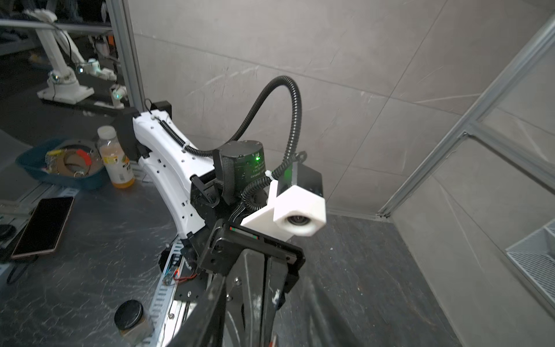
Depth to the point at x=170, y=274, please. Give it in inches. Its depth is about 20.1 inches.
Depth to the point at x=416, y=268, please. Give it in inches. Its depth is about 27.3 inches.
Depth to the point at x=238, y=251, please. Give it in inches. Its depth is about 7.0 inches.
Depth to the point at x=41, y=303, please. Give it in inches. Its depth is about 16.4 inches.
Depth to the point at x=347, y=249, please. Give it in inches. Its depth is about 27.1 inches.
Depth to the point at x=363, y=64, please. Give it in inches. Its depth is about 21.3 inches.
